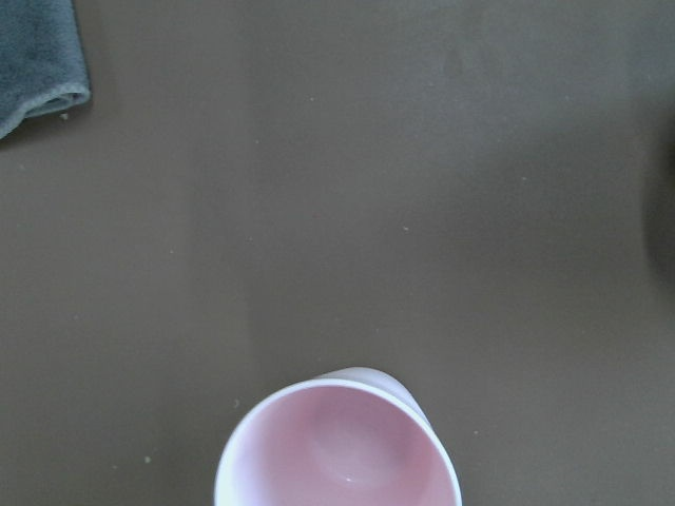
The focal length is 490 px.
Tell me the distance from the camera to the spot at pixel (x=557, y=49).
0.230 metres
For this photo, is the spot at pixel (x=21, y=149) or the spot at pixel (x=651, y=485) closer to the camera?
the spot at pixel (x=651, y=485)
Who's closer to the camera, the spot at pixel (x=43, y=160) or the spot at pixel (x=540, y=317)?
the spot at pixel (x=540, y=317)
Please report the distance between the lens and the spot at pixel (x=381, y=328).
0.234 metres
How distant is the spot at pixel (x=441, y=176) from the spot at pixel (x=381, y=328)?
0.078 metres
